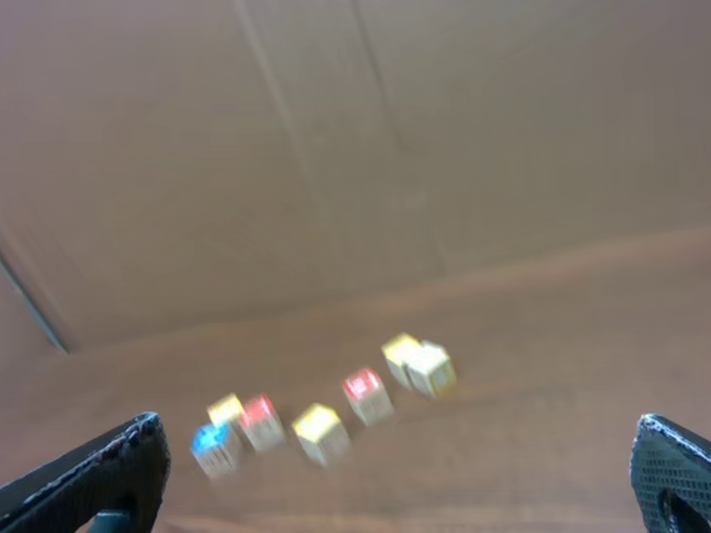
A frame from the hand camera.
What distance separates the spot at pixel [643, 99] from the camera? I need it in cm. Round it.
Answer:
49 cm
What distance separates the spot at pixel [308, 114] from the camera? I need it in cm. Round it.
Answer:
63 cm
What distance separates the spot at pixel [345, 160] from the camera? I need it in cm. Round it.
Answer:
64 cm
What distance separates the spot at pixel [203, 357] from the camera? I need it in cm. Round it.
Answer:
71 cm
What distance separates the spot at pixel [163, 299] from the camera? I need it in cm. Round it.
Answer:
88 cm
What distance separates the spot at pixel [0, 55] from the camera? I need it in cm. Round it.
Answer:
76 cm
